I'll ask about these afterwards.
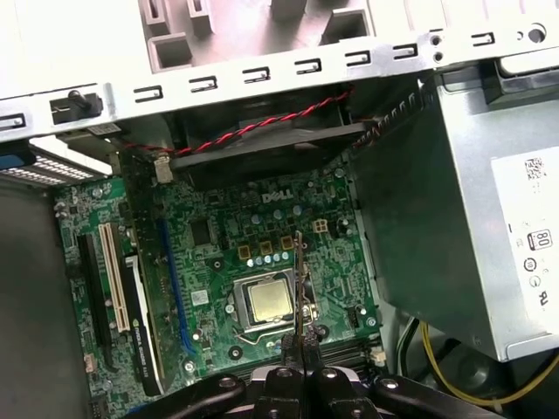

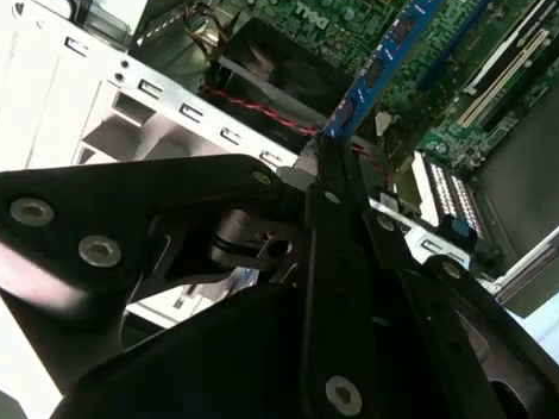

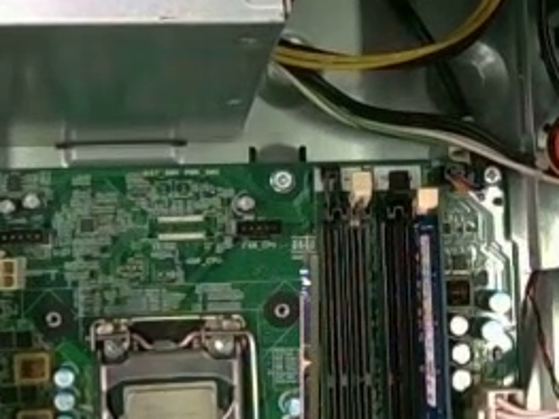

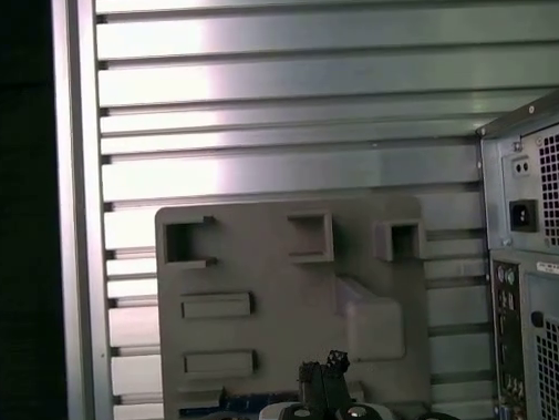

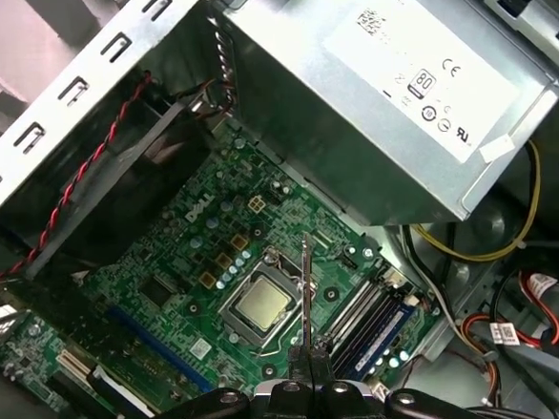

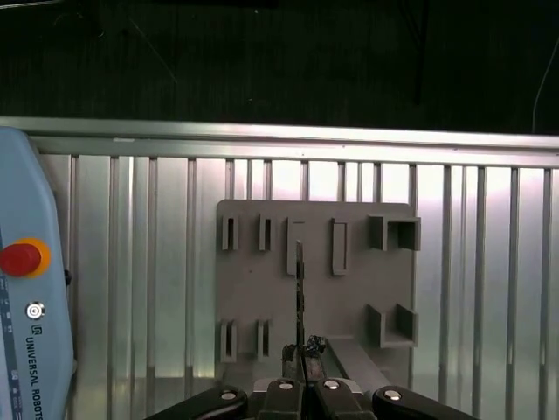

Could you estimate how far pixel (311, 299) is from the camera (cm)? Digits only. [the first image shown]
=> 29.2
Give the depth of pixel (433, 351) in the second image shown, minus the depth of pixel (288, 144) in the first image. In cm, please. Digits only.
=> -7.5
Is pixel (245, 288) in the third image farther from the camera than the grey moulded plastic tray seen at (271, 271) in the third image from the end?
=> no
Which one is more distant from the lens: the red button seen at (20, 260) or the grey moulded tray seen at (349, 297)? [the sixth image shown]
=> grey moulded tray
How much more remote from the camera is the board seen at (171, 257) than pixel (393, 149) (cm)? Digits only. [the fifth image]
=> 12.9
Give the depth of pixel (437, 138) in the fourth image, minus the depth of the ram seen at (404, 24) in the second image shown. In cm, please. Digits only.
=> 20.3
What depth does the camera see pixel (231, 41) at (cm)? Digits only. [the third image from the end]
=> 37.0
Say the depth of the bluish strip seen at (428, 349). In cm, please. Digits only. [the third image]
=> 26.8
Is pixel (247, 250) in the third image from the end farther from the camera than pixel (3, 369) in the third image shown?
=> yes
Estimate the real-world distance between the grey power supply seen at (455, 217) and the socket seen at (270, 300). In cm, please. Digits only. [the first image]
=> 16.5
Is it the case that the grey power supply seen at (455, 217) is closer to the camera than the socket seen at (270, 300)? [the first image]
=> yes
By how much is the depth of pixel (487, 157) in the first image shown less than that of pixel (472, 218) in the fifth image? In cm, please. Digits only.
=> 15.0
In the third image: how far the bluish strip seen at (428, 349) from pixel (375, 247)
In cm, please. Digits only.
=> 3.8
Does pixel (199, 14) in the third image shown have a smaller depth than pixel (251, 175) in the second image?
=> no
